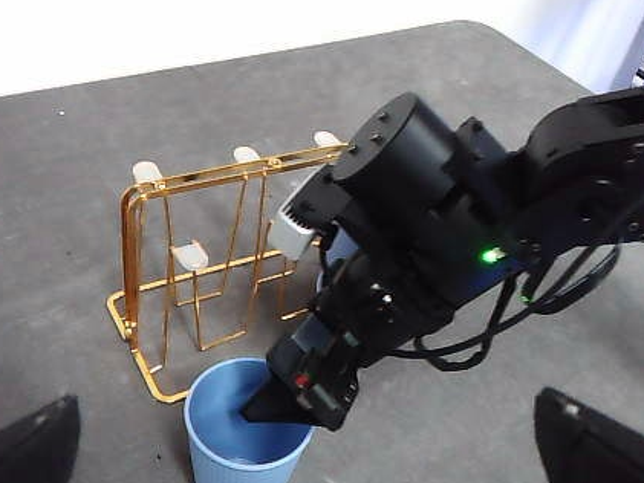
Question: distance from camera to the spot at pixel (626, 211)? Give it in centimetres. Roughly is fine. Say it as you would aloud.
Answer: Thirty-four centimetres.

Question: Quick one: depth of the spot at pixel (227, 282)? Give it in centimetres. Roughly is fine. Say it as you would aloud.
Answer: Sixty-six centimetres.

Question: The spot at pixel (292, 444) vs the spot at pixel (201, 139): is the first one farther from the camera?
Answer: No.

